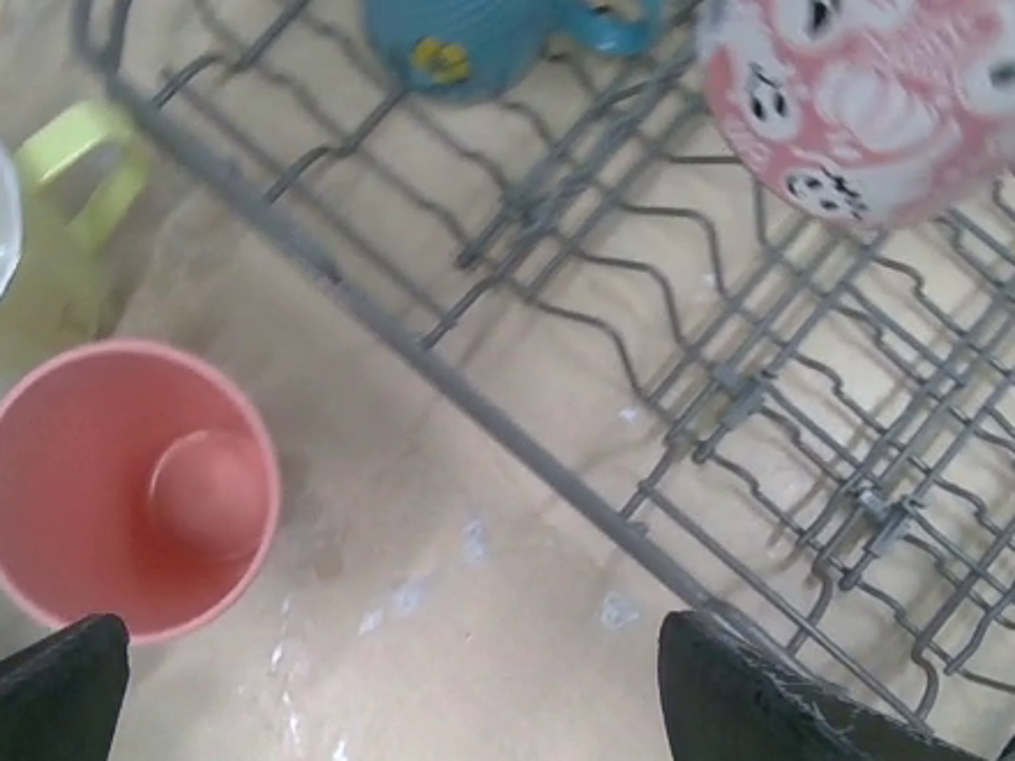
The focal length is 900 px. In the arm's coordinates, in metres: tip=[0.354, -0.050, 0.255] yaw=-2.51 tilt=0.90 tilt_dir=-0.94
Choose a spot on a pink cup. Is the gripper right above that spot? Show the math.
Pink cup: pixel (123, 469)
Where the gripper would land: (414, 583)
Offset right in the image ≈ -0.111 m
Offset up in the image ≈ 0.045 m
Image right, in the arm's axes = (cos(yaw), sin(yaw)) = (cos(-2.51), sin(-2.51)) = (-0.807, -0.590)
Image up, in the arm's axes = (-sin(yaw), cos(yaw)) = (0.590, -0.807)
Move = offset right * image right + offset up * image up = -0.111 * (-0.807, -0.590) + 0.045 * (0.590, -0.807) = (0.116, 0.029) m
Target = tip + move = (0.354, -0.050) + (0.116, 0.029) = (0.470, -0.021) m
Distance to move = sqrt(0.116^2 + 0.029^2) = 0.120 m
Lined up (within 0.02 m)? 0.120 >= 0.02, so no
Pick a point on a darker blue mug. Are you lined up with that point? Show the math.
Darker blue mug: pixel (462, 1)
Where the gripper would land: (414, 583)
Offset right in the image ≈ 0.018 m
Offset up in the image ≈ 0.206 m
Image right, in the arm's axes = (cos(yaw), sin(yaw)) = (cos(-2.51), sin(-2.51)) = (-0.807, -0.590)
Image up, in the arm's axes = (-sin(yaw), cos(yaw)) = (0.590, -0.807)
Move = offset right * image right + offset up * image up = 0.018 * (-0.807, -0.590) + 0.206 * (0.590, -0.807) = (0.107, -0.177) m
Target = tip + move = (0.354, -0.050) + (0.107, -0.177) = (0.461, -0.227) m
Distance to move = sqrt(0.107^2 + (-0.177)^2) = 0.207 m
Lined up (within 0.02 m)? 0.207 >= 0.02, so no
